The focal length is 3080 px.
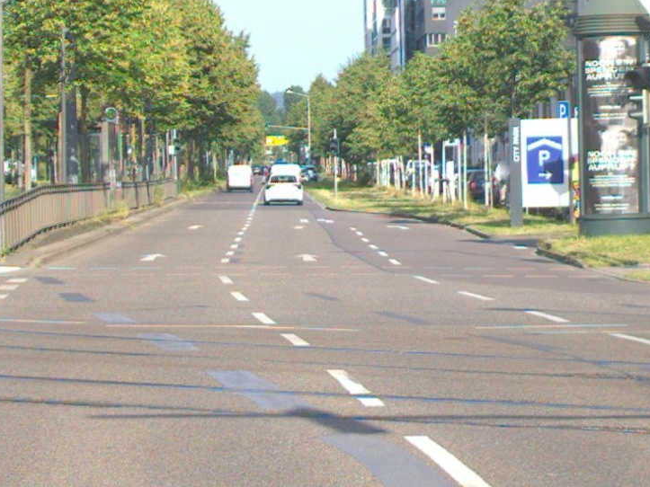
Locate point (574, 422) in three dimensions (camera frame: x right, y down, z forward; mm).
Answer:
(1414, 1005, 17424)

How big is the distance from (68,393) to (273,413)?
2.06 metres

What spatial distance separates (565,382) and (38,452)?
5.65 metres

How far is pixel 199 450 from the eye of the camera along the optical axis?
1562 cm

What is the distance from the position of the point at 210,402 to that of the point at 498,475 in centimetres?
497

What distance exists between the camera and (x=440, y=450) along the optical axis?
15.5 meters

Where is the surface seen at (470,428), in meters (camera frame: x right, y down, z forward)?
(0.80, 1.01, 16.89)

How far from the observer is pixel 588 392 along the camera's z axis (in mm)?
19356

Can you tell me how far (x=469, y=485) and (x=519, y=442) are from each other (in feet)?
7.55

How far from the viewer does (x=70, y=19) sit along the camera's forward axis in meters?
64.7

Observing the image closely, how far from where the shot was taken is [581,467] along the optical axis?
14.6m

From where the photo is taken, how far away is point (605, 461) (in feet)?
49.3

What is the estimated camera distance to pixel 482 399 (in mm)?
19042

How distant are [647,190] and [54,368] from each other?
38372 mm

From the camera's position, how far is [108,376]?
2153cm

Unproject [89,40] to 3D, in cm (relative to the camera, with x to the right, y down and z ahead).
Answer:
(-566, -485, 7404)

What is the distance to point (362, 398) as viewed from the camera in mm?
19205
